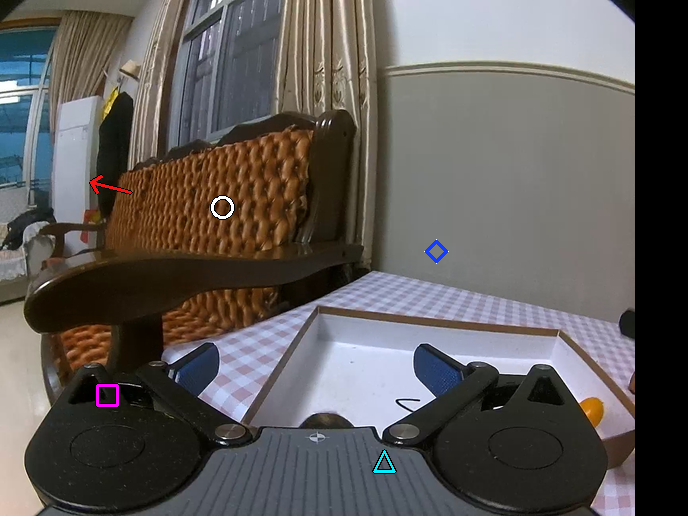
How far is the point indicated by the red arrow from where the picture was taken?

about 192.0cm

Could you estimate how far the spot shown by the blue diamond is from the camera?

about 66.7cm

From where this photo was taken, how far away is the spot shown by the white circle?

about 78.3cm

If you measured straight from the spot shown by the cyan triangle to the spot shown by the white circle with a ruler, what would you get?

about 81.4cm

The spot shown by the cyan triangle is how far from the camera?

about 5.1cm

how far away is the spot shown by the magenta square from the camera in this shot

about 6.4cm

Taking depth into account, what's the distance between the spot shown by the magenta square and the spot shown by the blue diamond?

about 70.1cm

